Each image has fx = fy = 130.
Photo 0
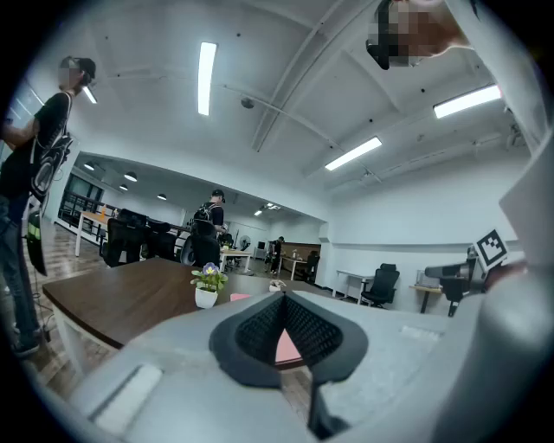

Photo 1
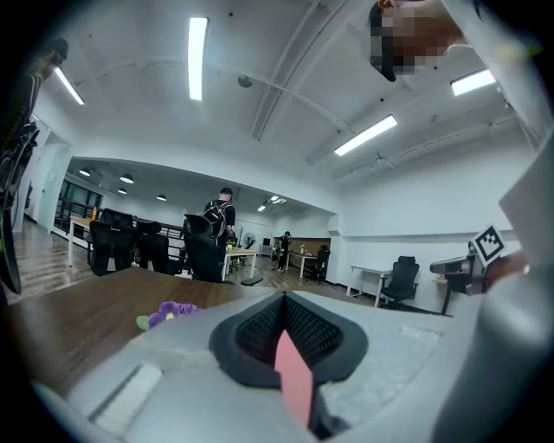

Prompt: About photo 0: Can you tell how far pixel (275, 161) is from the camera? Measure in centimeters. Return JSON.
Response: {"value_cm": 337}

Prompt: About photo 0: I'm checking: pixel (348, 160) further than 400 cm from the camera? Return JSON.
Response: {"value": false}

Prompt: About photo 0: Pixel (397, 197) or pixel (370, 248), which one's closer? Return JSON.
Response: {"value": "pixel (397, 197)"}

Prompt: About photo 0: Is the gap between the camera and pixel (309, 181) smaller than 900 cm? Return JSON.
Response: {"value": true}

